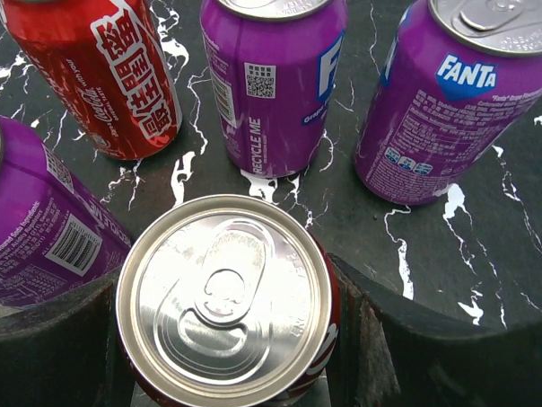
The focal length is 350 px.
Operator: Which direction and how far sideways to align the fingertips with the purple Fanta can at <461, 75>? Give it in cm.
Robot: right 8.6
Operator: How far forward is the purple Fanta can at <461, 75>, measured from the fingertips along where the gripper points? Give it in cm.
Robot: 4.1
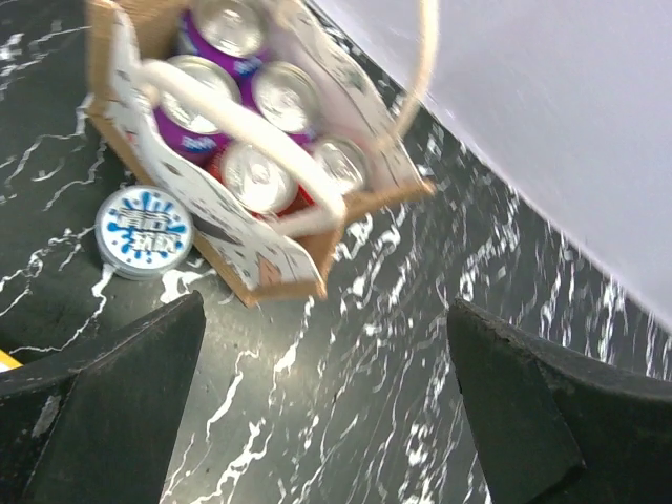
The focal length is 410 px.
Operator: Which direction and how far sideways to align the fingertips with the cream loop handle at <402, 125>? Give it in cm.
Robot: right 5.0
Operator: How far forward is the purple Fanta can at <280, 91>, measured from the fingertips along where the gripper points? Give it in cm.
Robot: 20.5
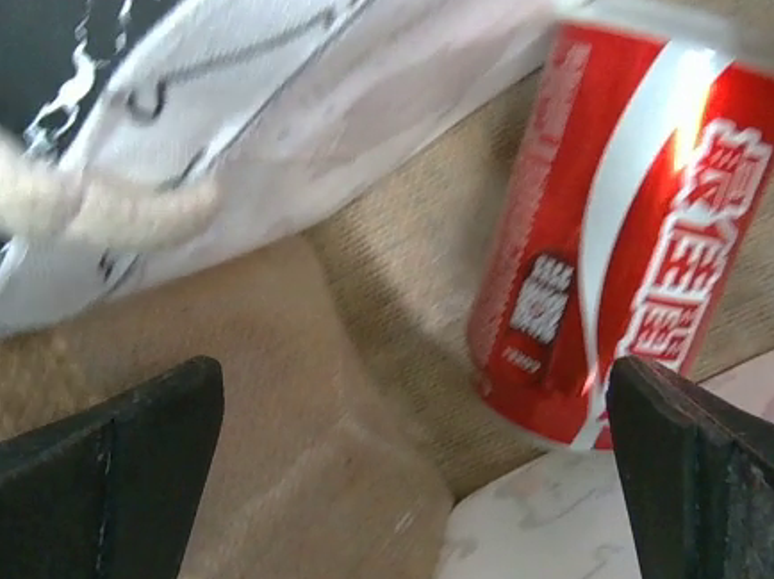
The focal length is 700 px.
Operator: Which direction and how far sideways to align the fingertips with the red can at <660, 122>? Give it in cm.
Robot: right 5.6
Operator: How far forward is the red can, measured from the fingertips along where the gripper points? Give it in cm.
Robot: 4.8
